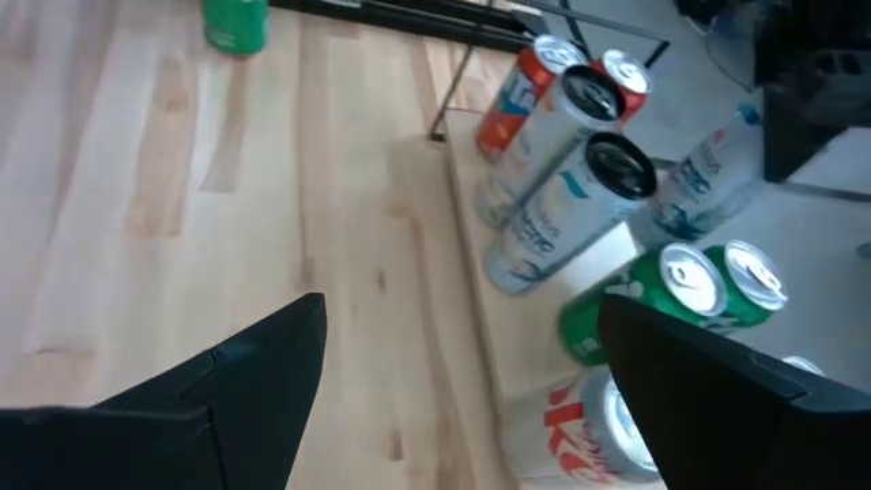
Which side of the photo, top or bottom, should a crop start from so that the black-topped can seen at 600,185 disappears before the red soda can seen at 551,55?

Bottom.

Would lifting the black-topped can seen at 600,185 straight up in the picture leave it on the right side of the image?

Yes.

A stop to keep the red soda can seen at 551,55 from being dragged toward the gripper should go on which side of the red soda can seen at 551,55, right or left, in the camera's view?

Left.

